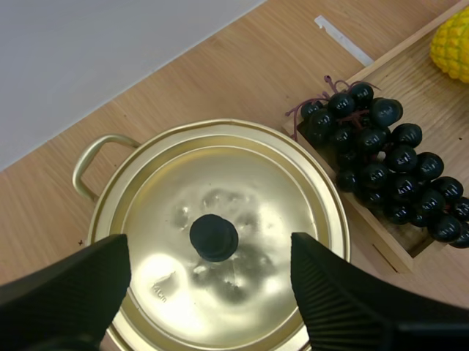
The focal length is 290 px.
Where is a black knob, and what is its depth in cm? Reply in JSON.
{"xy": [214, 238], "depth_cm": 16.0}
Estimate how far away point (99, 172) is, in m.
0.282
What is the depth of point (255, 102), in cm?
29.7
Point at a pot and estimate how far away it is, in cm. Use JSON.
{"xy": [92, 158], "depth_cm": 19.4}
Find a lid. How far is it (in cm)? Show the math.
Location: (242, 189)
Opposite edges: (88, 235), (349, 235)
Apparent span = 349 - 88 = 261 px
Real span ≈ 17.1 cm
Depth = focal length * real span / apparent span = 290 * 17.1 / 261 = 19.0 cm
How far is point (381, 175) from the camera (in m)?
0.207
